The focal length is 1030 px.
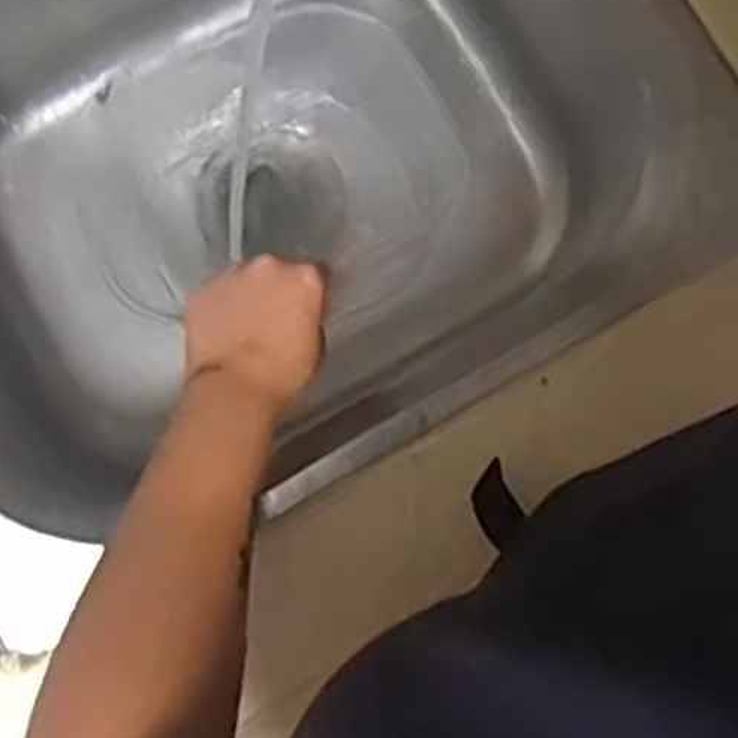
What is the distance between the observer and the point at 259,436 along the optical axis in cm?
50.5

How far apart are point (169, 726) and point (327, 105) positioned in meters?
0.506

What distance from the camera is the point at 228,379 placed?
51.7 cm

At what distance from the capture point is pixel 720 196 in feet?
1.891

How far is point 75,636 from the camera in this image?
423mm

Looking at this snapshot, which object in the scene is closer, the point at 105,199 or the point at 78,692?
the point at 78,692

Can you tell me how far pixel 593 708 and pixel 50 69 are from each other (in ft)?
1.988

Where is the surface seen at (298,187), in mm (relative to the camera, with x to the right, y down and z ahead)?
(-52, -134, 749)

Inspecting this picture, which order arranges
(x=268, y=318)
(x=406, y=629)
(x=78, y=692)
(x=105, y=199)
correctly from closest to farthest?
(x=406, y=629) < (x=78, y=692) < (x=268, y=318) < (x=105, y=199)

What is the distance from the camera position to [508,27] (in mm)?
724

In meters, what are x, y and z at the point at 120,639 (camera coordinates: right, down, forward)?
(-0.095, 0.102, 0.407)

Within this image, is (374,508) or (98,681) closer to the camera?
(98,681)

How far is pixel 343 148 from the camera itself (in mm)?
761

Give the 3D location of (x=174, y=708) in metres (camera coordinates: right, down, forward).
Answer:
(-0.070, 0.121, 0.387)

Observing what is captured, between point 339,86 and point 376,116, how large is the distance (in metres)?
0.040

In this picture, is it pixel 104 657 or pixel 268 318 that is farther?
pixel 268 318

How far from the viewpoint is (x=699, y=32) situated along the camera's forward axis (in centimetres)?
57.2

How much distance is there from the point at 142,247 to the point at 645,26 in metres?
0.378

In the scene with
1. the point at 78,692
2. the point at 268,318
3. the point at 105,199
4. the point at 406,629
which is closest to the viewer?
the point at 406,629

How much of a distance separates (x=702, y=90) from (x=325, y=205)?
28.8 centimetres

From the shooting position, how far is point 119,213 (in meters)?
0.738

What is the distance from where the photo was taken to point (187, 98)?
0.758 metres

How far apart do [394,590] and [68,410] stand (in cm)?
28.8
